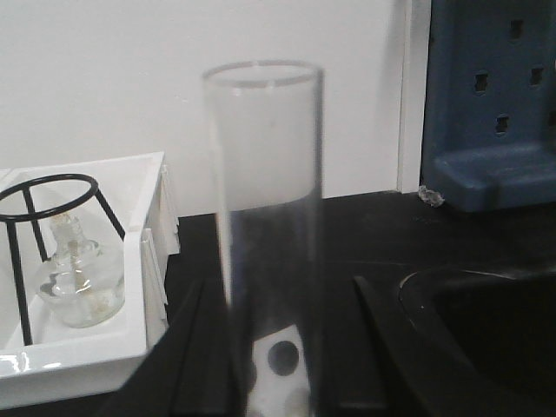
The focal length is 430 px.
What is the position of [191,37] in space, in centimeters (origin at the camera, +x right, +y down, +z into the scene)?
(-9.4, -17.6, 47.4)

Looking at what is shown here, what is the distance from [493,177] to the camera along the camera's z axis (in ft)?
1.596

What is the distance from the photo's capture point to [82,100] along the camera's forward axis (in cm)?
48.8

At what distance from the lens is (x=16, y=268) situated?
31.1cm

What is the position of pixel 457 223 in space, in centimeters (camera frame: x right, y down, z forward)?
(20.8, 3.1, 49.6)

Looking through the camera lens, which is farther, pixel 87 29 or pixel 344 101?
pixel 344 101

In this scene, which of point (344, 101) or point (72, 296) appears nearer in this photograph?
point (72, 296)

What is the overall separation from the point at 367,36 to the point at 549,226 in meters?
0.292

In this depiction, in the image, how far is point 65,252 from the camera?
355 millimetres

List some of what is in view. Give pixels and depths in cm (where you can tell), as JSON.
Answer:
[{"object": "blue box", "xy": [491, 104], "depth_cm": 51.8}, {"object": "clear glass test tube", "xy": [265, 200]}, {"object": "white rack", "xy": [282, 360], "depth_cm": 9.1}]

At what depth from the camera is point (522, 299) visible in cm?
40.4

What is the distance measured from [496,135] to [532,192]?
0.095 m

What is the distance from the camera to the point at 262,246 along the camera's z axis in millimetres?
86

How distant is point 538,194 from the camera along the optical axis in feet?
1.561

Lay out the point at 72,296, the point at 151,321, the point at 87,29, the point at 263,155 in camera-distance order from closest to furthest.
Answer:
1. the point at 263,155
2. the point at 151,321
3. the point at 72,296
4. the point at 87,29

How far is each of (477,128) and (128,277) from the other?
0.445m

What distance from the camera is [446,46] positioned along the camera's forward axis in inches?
19.18

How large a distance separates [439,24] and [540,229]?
25.1 cm
